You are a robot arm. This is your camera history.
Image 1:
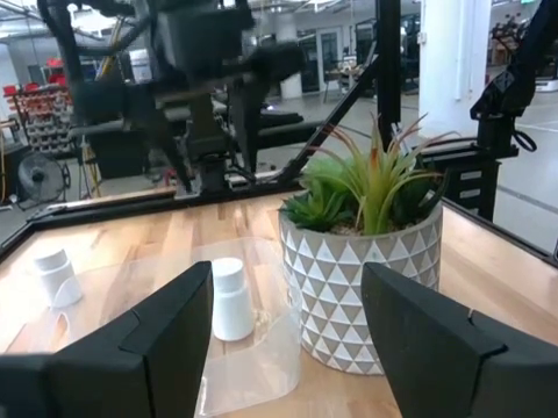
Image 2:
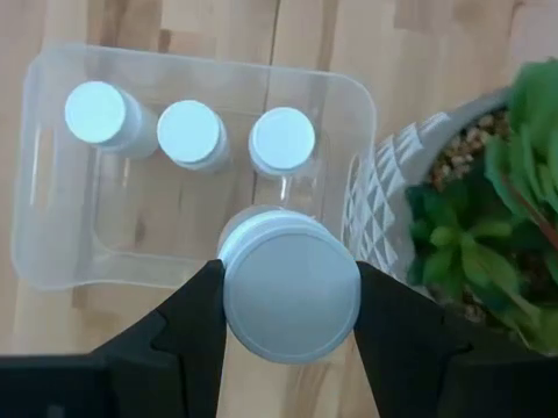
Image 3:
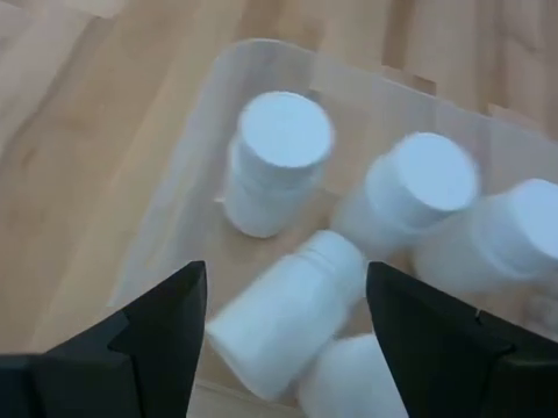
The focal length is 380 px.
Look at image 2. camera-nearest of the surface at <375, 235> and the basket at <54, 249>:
surface at <375, 235>
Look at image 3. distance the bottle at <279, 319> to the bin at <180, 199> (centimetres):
9.3
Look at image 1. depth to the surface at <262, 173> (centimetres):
85.2
